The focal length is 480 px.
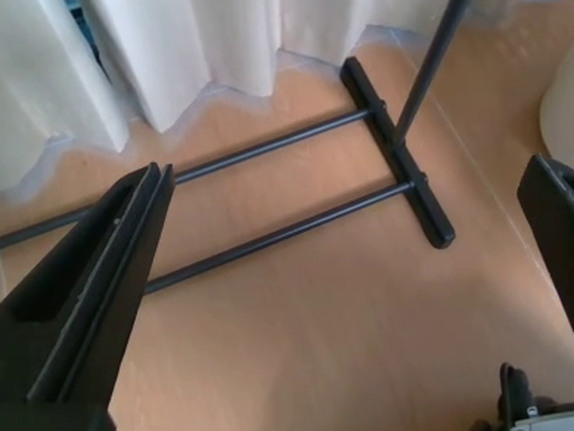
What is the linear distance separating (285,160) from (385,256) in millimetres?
253

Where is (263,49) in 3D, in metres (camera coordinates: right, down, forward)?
(-0.039, -0.274, 0.783)

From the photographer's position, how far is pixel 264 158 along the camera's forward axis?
89.3cm

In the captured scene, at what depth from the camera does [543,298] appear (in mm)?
800

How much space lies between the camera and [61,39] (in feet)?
1.99

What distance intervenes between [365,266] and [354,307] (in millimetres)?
73

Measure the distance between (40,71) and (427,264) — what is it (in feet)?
2.18

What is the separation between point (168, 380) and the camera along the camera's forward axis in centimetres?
74.8

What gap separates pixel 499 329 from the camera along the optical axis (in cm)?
78.1

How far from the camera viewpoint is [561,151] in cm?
84.5

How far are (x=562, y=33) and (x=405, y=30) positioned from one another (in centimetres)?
37.5

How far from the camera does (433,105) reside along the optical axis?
94.0 cm

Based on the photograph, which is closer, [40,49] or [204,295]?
[40,49]

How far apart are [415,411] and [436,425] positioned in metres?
0.04

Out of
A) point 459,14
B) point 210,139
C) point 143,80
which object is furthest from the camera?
point 210,139

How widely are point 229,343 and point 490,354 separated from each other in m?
0.42

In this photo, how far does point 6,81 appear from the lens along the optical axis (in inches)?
28.13

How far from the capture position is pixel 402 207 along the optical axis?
85.8cm

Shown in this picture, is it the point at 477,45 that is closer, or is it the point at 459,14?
the point at 459,14

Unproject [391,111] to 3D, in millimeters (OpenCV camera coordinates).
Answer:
(206, -206, 934)

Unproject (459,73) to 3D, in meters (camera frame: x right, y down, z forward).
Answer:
(0.359, -0.297, 0.973)

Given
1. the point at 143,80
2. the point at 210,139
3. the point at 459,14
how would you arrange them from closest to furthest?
the point at 459,14 → the point at 143,80 → the point at 210,139

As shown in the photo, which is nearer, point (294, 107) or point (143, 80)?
point (143, 80)
